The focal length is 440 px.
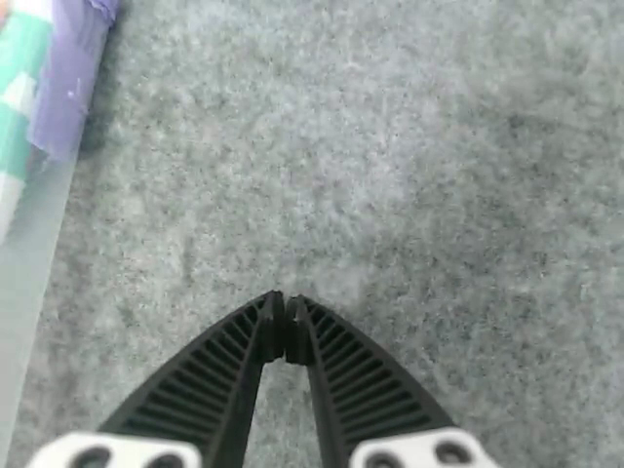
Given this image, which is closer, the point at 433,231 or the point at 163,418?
the point at 163,418

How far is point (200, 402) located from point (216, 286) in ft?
0.17

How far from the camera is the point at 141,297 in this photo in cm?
13.5

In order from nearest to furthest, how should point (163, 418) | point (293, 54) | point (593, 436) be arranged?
point (163, 418)
point (593, 436)
point (293, 54)

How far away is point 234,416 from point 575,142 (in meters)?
0.14

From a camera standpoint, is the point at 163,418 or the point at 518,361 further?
the point at 518,361

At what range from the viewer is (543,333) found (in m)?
0.13

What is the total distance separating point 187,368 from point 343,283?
0.06 meters

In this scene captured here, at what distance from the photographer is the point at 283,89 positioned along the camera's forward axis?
0.15 metres

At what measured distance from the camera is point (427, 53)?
0.15 metres

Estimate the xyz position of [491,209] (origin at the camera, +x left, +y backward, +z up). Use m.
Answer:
(-0.055, -0.142, 0.008)

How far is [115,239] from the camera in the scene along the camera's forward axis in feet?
0.45

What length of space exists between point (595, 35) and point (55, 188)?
7.47 inches

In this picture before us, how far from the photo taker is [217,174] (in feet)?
0.47

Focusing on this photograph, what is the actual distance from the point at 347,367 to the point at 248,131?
0.280ft

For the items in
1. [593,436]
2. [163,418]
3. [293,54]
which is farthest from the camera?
[293,54]

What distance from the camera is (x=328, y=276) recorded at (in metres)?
0.14

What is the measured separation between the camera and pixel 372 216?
0.14 meters

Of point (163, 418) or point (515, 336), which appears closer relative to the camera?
point (163, 418)

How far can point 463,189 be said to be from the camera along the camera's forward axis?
14.3cm

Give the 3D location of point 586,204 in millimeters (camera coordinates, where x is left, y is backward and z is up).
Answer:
(-85, -143, 10)

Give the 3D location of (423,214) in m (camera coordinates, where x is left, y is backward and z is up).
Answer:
(-0.033, -0.141, 0.007)

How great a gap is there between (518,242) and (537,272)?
0.01 metres
